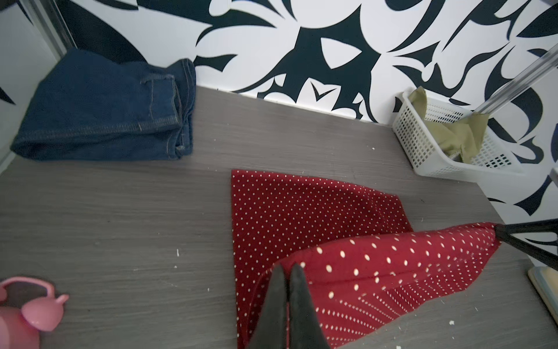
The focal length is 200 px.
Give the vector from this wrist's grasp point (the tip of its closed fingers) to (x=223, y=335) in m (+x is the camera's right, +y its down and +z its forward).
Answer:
(-0.080, 0.153, 0.160)

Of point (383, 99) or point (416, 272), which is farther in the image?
point (383, 99)

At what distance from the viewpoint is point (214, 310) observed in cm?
26.4

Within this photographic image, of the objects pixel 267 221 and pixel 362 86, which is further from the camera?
pixel 362 86

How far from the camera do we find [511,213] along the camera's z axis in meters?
0.613

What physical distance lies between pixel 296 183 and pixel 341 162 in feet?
0.524

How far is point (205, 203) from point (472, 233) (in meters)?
0.390

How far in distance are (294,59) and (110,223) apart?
1.606 feet

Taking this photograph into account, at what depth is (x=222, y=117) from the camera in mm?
458

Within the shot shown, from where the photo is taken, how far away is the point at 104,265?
25.6cm

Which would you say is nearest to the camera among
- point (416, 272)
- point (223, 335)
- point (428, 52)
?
point (416, 272)

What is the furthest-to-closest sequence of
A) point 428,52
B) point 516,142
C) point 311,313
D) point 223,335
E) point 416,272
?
point 516,142 > point 428,52 > point 223,335 > point 416,272 > point 311,313

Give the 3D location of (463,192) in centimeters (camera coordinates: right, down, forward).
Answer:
(54.2, 7.0, 59.3)

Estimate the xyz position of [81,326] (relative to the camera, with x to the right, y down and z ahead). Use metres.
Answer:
(-0.232, 0.169, 0.222)

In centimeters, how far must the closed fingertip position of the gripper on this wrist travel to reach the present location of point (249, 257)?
23.3

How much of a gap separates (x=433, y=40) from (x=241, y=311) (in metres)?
0.705

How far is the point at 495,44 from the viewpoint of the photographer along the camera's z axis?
1.728ft

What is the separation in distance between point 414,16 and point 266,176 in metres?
0.491

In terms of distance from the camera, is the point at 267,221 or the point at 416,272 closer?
the point at 416,272

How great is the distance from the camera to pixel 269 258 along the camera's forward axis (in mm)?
312

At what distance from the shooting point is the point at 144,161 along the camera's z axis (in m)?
0.345

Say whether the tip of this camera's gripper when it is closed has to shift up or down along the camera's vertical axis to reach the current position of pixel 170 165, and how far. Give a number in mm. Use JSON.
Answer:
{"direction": "up", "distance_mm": 55}

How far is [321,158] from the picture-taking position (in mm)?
486

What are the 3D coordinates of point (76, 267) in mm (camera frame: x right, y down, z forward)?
(-265, 118, 247)

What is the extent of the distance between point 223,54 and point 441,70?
0.620m

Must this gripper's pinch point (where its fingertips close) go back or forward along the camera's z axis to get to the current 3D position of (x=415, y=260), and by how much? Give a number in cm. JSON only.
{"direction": "forward", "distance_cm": 9.5}

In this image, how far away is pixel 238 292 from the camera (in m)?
0.280
